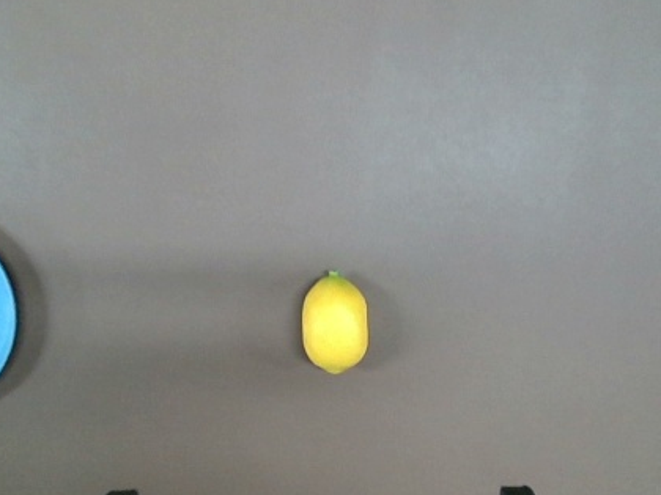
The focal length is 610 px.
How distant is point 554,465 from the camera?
58.4 cm

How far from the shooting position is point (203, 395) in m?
0.60

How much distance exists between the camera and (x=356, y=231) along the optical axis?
0.58 metres

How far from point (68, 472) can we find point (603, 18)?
2.228ft

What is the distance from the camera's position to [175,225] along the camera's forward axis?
0.59 m

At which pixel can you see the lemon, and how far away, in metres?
(336, 324), 0.528 metres

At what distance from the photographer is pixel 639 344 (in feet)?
1.86

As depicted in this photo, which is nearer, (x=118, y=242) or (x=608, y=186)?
(x=608, y=186)

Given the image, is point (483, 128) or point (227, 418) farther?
point (227, 418)

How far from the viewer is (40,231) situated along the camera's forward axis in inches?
23.65

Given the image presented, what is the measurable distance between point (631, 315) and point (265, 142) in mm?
386

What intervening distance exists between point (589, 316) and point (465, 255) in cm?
13.4

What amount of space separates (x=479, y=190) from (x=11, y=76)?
451 mm

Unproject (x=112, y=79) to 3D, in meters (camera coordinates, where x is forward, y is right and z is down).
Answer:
(0.583, -0.202, -0.156)

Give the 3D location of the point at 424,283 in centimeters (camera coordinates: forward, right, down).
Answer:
(57.9, 9.0, 3.5)

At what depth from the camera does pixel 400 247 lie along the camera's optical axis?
0.58 meters

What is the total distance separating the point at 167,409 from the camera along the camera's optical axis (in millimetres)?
608
